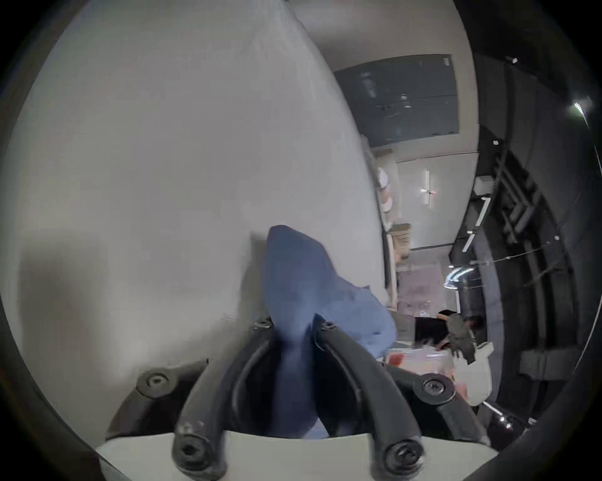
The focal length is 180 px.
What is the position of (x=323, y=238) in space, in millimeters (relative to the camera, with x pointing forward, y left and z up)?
(268, -33, 3)

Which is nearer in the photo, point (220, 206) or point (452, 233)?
point (220, 206)

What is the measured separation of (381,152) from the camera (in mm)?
2663

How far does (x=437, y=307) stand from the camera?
535.2cm

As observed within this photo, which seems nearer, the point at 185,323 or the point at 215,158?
the point at 185,323

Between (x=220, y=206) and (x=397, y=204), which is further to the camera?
(x=397, y=204)

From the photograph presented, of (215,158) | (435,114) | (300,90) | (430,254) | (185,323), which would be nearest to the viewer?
(185,323)

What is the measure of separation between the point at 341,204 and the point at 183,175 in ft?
1.153

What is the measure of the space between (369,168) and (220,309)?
1.231 m

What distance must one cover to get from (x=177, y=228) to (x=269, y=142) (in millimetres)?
139

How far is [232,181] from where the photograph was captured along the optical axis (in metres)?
0.126

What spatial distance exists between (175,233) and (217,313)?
2.19 inches

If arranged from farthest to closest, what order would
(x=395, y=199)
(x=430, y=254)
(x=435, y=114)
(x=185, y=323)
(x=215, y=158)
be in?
(x=430, y=254) → (x=395, y=199) → (x=435, y=114) → (x=215, y=158) → (x=185, y=323)

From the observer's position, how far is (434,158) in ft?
8.224

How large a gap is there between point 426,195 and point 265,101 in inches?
169.44

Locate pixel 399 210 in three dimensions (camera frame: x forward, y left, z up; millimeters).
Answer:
(3566, -2190, 670)

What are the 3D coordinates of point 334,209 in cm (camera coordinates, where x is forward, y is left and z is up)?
(33.8, -6.3, 6.0)

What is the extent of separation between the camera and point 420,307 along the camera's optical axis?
589.3 cm

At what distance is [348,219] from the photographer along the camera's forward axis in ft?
1.451

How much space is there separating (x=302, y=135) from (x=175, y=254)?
0.256 meters

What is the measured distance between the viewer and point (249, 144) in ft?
0.478

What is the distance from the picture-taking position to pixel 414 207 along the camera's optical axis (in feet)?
12.024

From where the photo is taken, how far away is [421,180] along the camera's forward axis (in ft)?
9.847
